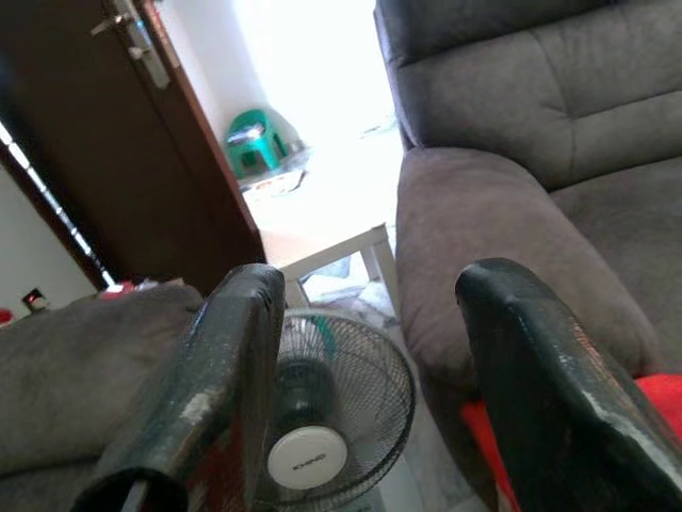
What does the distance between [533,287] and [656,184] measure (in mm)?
907

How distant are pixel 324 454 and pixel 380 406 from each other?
0.122 m

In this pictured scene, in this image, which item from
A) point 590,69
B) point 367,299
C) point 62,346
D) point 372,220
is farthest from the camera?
point 367,299

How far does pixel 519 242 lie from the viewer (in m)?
0.549

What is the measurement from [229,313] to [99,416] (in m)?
0.667

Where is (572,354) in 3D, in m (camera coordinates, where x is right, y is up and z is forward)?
(0.034, -0.015, 0.062)

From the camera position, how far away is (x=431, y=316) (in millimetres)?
492

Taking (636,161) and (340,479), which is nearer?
(340,479)

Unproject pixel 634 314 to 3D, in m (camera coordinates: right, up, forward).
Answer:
(0.332, -0.071, 0.484)

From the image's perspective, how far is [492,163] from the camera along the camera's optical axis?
2.758 feet

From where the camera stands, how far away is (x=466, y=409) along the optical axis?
530 millimetres

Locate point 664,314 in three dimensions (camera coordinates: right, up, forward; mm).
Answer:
(413, -80, 546)

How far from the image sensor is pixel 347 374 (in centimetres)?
64.2

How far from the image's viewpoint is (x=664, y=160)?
0.862 metres

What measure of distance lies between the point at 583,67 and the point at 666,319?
556 millimetres

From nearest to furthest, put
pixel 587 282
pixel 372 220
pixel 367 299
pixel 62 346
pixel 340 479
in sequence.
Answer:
pixel 587 282
pixel 340 479
pixel 62 346
pixel 372 220
pixel 367 299

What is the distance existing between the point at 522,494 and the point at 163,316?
2.288 ft

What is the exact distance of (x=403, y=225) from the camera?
71.4cm

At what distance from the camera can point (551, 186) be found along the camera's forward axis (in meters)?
0.901

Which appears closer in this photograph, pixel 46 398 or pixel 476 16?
pixel 46 398

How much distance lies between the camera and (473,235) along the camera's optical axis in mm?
572

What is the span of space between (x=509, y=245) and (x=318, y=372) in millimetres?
325

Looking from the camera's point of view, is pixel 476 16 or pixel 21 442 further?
pixel 476 16
